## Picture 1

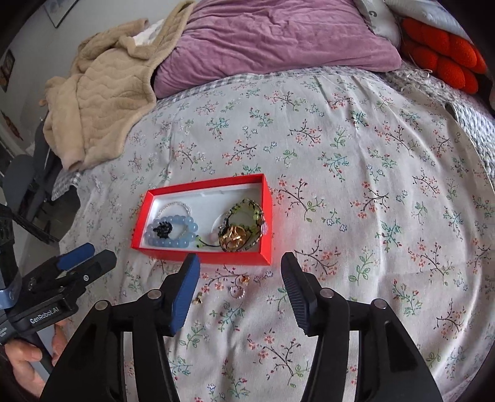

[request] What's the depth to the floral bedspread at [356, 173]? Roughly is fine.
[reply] About 9 in.
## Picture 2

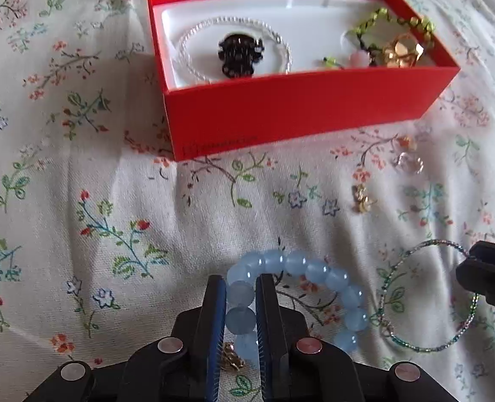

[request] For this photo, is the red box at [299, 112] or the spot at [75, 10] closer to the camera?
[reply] Pretty sure it's the red box at [299, 112].
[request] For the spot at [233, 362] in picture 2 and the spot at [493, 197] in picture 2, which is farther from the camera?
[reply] The spot at [493, 197] in picture 2 is more distant.
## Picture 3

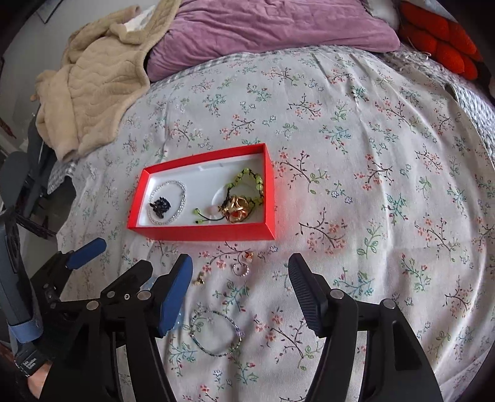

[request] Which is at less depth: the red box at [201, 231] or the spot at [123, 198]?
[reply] The red box at [201, 231], it seems.
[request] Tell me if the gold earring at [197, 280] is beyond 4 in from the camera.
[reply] yes
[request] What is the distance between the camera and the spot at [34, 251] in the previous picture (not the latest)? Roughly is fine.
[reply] About 5 in from the camera.
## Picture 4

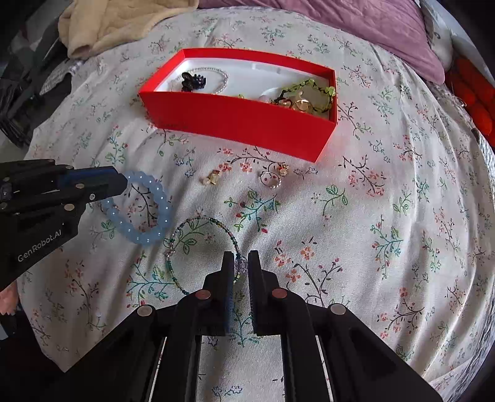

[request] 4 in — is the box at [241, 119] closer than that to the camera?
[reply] no
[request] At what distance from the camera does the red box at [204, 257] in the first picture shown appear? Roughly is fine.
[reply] 8 in, roughly.
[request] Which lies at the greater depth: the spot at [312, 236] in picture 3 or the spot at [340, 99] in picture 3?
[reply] The spot at [340, 99] in picture 3, by depth.
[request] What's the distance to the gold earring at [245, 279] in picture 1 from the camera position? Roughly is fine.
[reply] That's 9 in.
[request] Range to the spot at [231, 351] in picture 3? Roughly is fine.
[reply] Roughly 7 in.
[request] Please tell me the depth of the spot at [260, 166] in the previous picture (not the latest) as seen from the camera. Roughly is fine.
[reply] Maybe 8 in.
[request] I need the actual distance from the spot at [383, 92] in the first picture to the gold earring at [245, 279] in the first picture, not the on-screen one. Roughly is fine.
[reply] I'd say 17 in.
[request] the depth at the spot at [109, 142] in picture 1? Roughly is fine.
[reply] Somewhere near 18 in.
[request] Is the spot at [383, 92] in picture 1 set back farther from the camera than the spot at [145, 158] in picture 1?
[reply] no
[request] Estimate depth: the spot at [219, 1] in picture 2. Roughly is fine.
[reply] 7 in or so.
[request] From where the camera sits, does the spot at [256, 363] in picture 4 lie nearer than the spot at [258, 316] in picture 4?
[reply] no
